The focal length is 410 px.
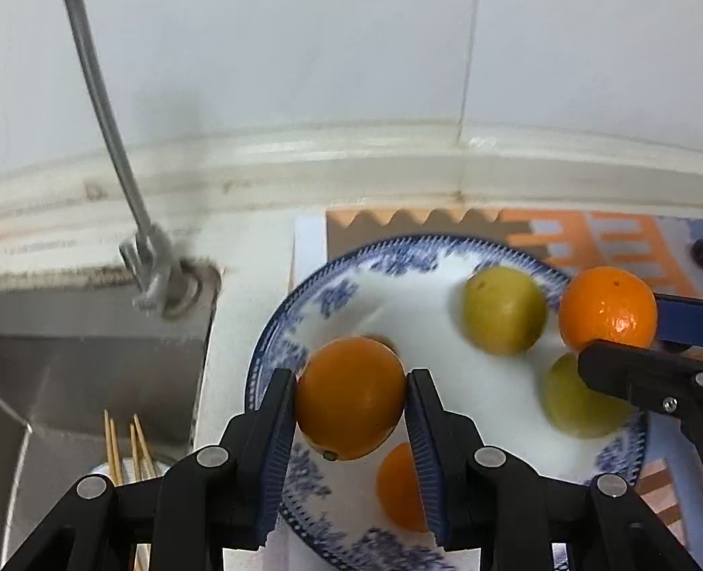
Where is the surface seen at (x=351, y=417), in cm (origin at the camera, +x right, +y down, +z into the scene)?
(0.0, 3.4, 10.4)

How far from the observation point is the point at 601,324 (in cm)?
12.5

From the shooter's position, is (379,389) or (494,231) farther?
(494,231)

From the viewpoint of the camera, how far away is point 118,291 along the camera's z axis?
0.280 metres

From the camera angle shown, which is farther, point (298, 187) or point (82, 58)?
point (298, 187)

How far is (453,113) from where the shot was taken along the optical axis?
0.286 metres

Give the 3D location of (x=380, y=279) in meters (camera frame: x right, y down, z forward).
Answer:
(0.018, -0.004, 0.254)

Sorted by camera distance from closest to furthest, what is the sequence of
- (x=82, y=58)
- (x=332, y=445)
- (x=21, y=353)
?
1. (x=332, y=445)
2. (x=82, y=58)
3. (x=21, y=353)

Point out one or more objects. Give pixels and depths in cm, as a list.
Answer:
- steel sink (20, 391): 31.2 cm

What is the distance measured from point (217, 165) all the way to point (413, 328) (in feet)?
0.622

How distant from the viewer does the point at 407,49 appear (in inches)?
9.74

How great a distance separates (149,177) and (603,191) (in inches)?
15.57

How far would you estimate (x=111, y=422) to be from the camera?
1.083 feet

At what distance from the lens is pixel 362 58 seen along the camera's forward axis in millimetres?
252

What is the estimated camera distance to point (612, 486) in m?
0.062

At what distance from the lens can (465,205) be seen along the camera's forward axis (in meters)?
0.311

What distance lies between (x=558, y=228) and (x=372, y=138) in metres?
0.162

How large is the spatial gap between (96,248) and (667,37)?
0.512 metres
